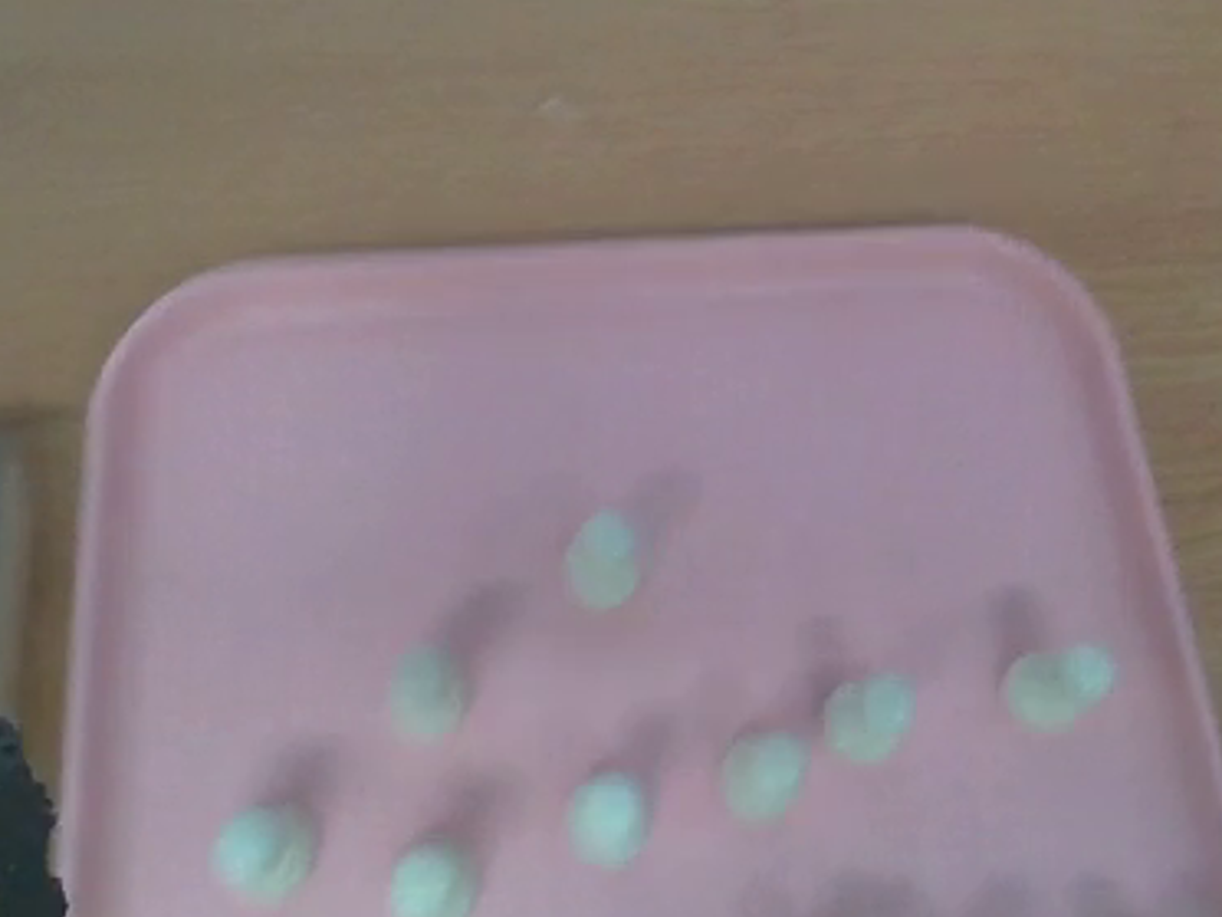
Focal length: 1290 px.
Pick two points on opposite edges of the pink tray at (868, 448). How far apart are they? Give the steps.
Actual span ≈ 22.0 cm
Edge pixels: (73, 691), (1203, 691)
Span in pixels = 1203 − 73 = 1130 px
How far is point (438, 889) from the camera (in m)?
0.237
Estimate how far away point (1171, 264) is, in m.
0.314
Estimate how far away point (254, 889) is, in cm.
23.6
